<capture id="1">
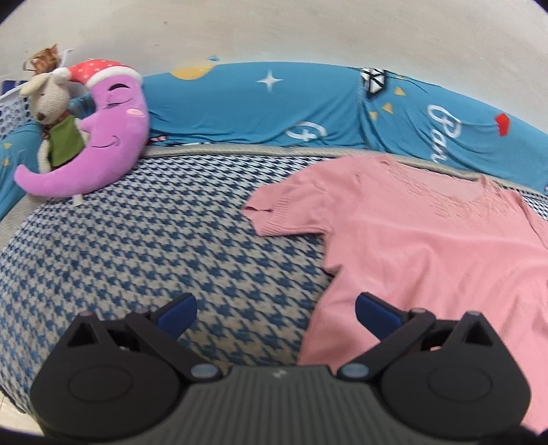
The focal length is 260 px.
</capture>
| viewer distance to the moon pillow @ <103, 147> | 34 centimetres |
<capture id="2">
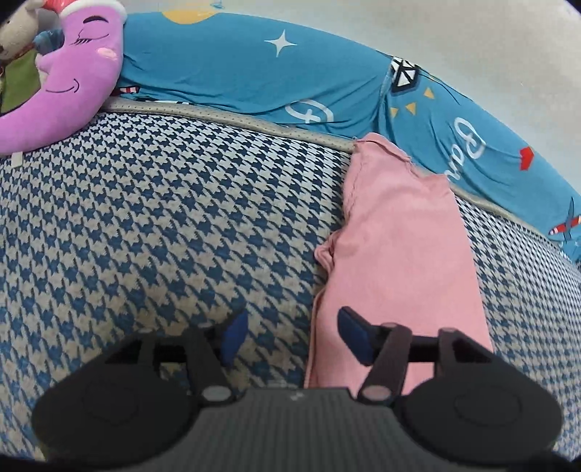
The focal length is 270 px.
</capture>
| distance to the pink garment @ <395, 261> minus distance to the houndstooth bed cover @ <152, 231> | 3 centimetres |
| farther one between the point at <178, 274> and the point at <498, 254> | the point at <498, 254> |
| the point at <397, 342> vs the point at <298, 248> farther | the point at <298, 248> |
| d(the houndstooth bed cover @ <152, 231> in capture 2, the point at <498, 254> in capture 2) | 44 centimetres |
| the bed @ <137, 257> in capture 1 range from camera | 27 centimetres |
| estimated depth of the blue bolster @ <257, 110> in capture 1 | 44 centimetres |
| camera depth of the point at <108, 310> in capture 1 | 21 centimetres |
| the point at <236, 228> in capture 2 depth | 23 centimetres |
